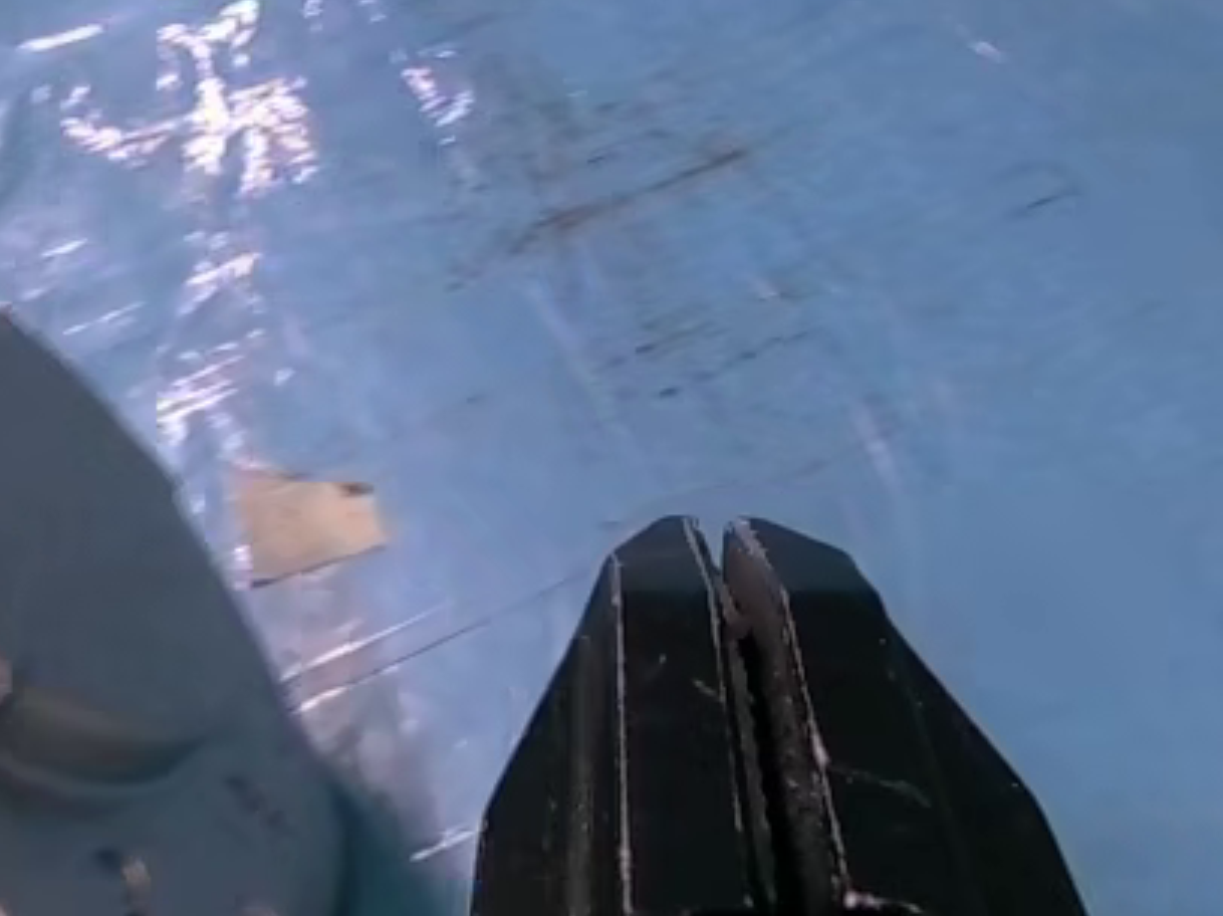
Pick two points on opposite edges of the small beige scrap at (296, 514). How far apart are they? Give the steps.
Physical size: about 2.4 cm
Opposite edges: (242, 527), (374, 497)
Size in the image = sqrt((374 - 242)^2 + (527 - 497)^2) = 135 px
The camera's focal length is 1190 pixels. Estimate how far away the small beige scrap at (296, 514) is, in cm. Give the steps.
Distance from the camera = focal length * physical size / size in the image = 1190 * 2.4 / 135 = 21.2 cm
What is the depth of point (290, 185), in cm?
26.7
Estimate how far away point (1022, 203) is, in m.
0.23
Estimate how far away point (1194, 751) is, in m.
0.16
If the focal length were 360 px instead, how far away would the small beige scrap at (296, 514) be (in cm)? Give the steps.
Distance from the camera = focal length * physical size / size in the image = 360 * 2.4 / 135 = 6.4 cm
